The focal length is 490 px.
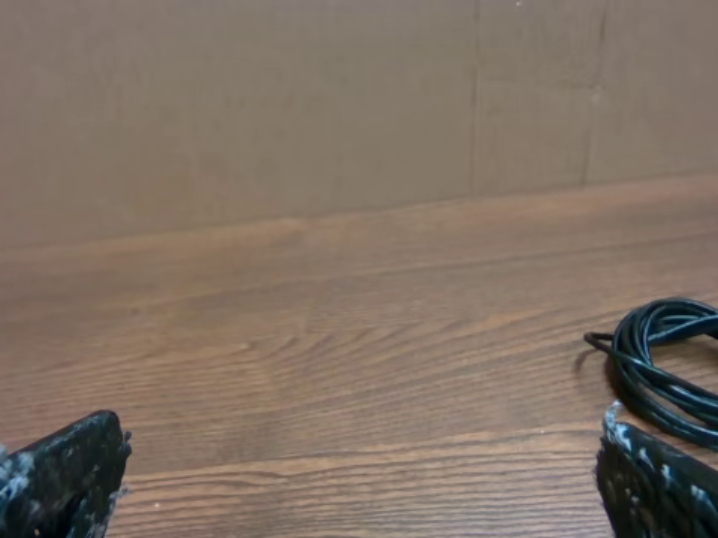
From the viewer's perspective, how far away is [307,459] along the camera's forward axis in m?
0.297

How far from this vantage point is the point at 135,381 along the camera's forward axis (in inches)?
14.77

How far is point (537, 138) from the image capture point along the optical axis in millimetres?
592

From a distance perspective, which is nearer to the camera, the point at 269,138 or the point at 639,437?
the point at 639,437

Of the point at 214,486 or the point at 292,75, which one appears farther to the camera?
the point at 292,75

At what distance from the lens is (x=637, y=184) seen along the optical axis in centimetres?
60.5

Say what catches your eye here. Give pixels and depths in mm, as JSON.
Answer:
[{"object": "brown cardboard wall", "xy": [338, 105], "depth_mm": 564}]

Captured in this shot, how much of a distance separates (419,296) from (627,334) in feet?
0.564

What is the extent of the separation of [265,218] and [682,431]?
494 millimetres

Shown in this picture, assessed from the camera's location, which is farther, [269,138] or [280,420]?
[269,138]

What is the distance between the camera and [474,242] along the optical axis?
515 millimetres

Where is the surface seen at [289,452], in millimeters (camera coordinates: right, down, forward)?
(-43, 114, 303)

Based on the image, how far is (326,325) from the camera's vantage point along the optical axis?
416 millimetres

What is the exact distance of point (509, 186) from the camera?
621 millimetres

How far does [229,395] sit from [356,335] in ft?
0.358

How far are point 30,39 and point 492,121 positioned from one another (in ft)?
1.695

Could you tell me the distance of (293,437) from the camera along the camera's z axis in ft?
1.027

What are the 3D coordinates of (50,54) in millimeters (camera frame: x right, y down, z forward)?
(-332, -231, 524)
